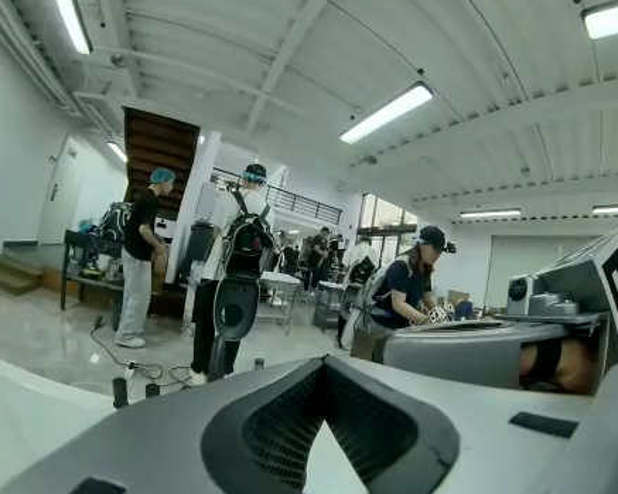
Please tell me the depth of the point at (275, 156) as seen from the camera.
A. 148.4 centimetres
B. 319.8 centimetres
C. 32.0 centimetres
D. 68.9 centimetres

B

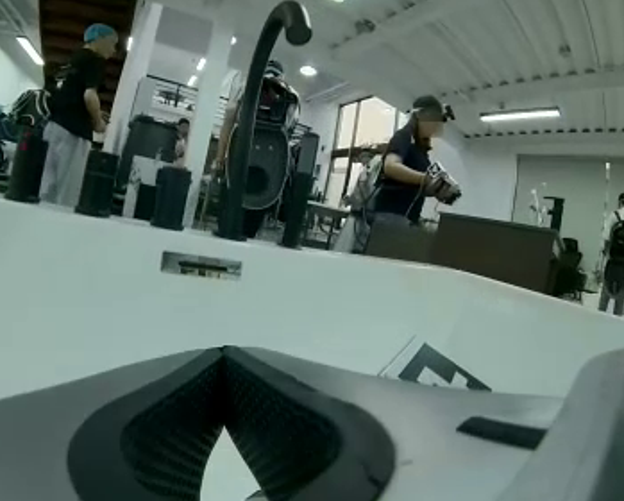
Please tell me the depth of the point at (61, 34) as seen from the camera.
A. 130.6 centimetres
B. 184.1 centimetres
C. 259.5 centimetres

B

